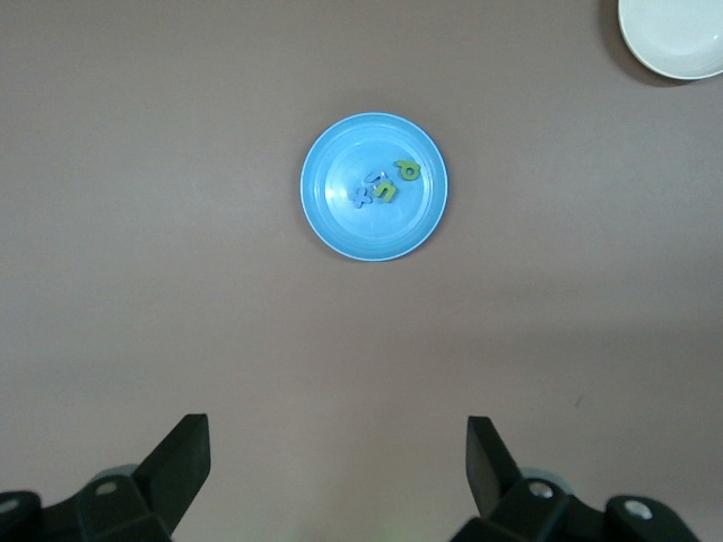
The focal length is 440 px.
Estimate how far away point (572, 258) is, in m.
0.621
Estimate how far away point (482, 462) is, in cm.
12.8
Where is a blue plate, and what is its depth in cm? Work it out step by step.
Position in the image: (375, 172)
Endpoints: (373, 113), (373, 260)
Size in pixels = 260 − 113 = 147 px
True size ≈ 19.7 cm
Depth = focal length × true size ÷ size in pixels = 440 × 19.7 ÷ 147 = 59.0 cm
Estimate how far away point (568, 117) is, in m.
0.600
